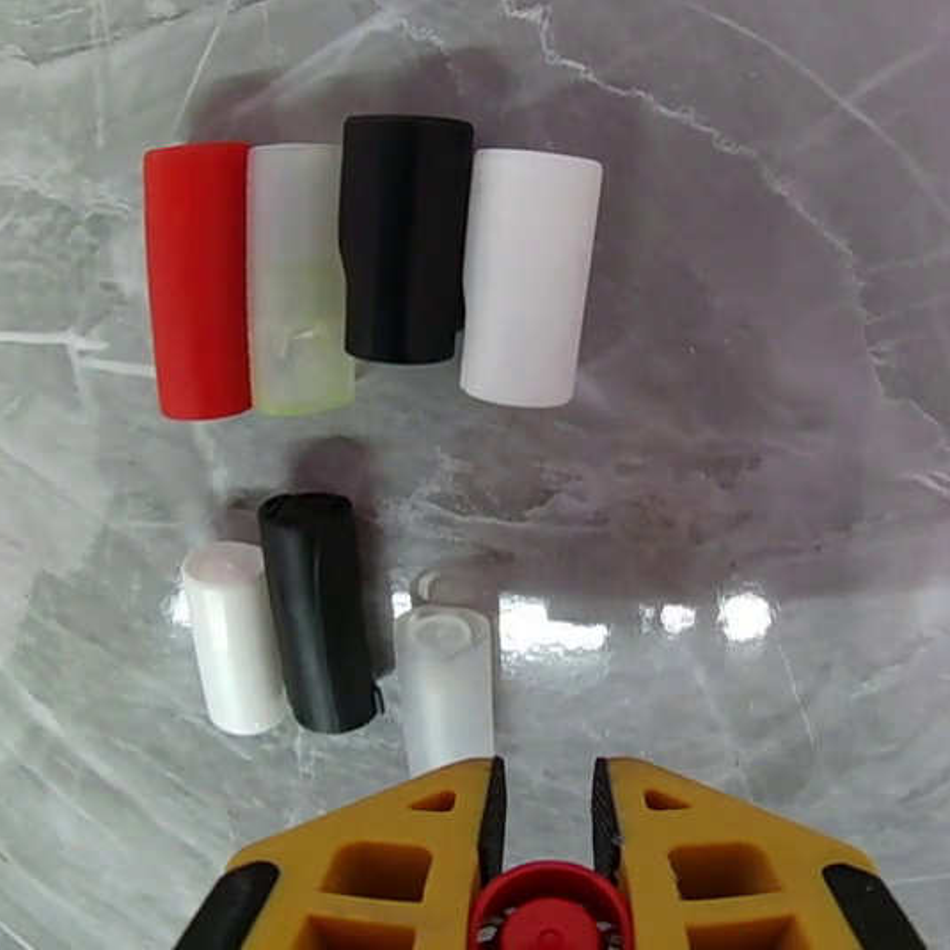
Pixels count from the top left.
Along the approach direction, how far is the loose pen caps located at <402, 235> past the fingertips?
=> about 32 mm
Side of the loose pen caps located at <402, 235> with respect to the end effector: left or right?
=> left
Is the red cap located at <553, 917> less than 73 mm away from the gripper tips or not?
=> yep
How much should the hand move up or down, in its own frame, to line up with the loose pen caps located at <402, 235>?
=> 63 mm up
